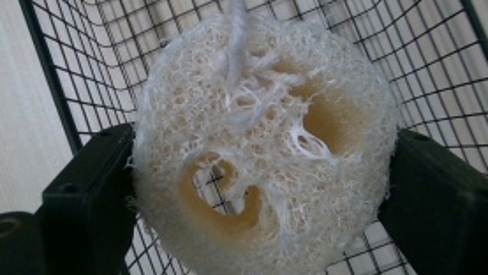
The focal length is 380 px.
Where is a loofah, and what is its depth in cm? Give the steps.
Location: (265, 122)
Opposite edges: (138, 111), (384, 193)
Apparent span = √((384 - 138)² + (193 - 111)²) = 259 px
True span ≈ 4.9 cm
Distance from the camera = focal length × true span / apparent span = 380 × 4.9 / 259 = 7.2 cm
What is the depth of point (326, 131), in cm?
7.0
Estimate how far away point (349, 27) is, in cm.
20.8
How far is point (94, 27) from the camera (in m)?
0.22
